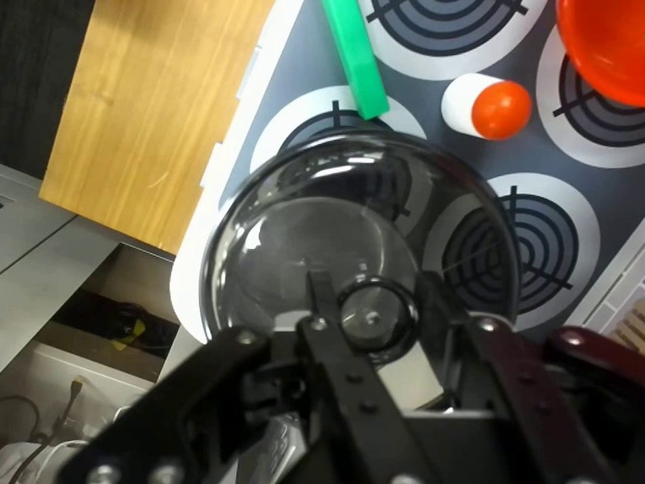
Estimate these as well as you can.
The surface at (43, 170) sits 44.6 in from the camera.
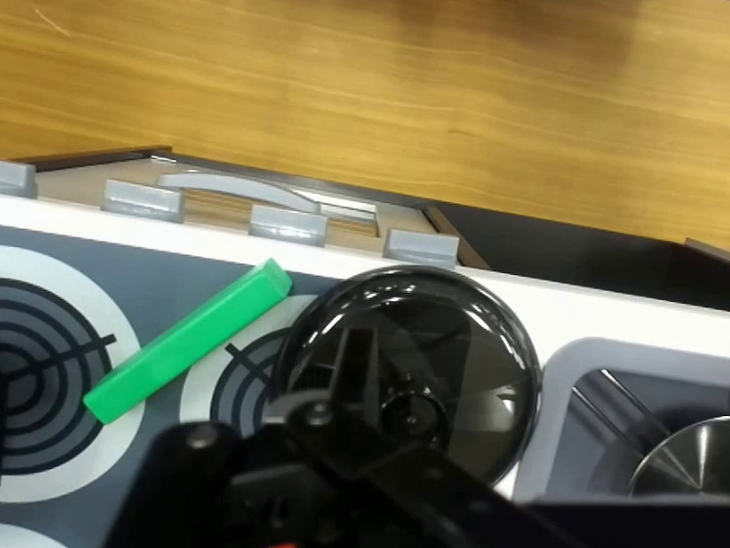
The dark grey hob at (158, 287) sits 11.6 in from the camera.
